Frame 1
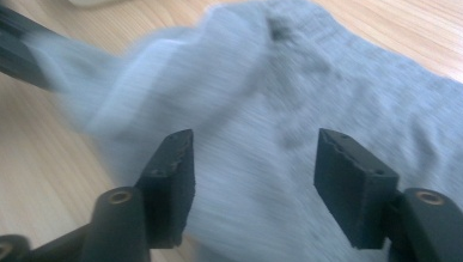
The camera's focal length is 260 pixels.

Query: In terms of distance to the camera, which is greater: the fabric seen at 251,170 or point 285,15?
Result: I'd go with point 285,15.
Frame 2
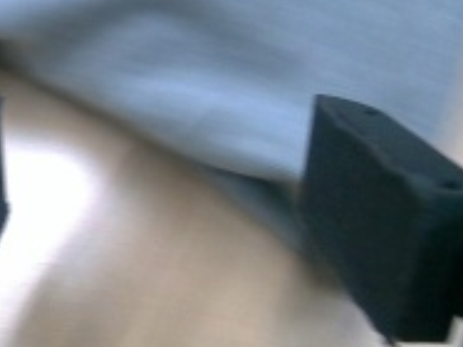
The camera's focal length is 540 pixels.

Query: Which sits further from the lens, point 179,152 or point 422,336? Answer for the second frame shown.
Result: Point 179,152 is farther.
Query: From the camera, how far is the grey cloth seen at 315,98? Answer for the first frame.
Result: The camera is 21.4 cm from the grey cloth seen at 315,98.
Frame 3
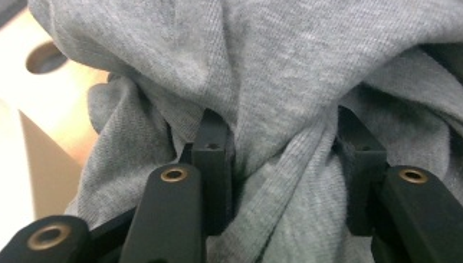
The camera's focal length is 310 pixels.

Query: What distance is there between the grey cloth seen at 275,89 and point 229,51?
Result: Straight line: 1.9 cm.
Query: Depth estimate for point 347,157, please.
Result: The camera is 7.8 cm from point 347,157.
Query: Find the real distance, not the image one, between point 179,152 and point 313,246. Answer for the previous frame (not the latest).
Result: 4.6 cm or so.
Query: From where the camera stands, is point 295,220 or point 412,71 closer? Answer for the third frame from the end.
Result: Point 295,220 is the nearer one.
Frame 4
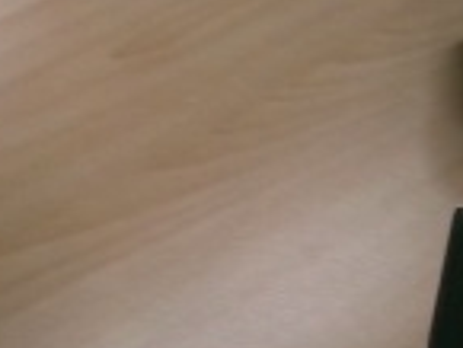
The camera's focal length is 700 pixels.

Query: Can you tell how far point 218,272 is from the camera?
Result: Its depth is about 23.1 cm.
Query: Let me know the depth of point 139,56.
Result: Estimated at 28.8 cm.
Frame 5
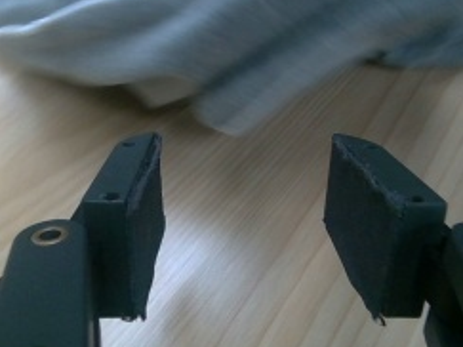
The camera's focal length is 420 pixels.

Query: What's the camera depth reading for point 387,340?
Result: About 14.3 cm from the camera.
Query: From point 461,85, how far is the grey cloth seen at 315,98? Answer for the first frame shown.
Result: Roughly 11.5 cm in a straight line.
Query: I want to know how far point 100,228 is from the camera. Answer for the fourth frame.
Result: About 23.5 cm.
